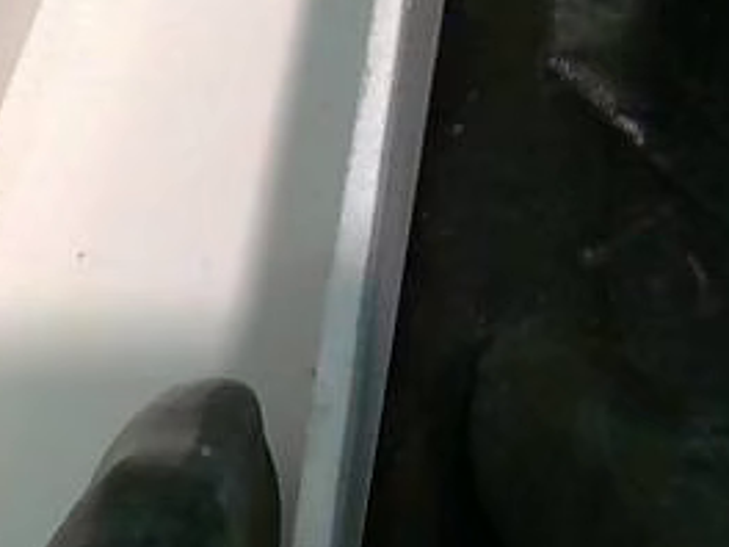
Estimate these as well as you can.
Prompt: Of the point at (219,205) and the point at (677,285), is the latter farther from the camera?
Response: nope

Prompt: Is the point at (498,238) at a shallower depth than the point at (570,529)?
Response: nope

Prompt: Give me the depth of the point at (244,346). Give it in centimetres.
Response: approximately 12.9 centimetres

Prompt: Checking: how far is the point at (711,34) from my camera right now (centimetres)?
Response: approximately 13.5 centimetres

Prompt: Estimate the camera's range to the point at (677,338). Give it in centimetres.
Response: approximately 11.4 centimetres

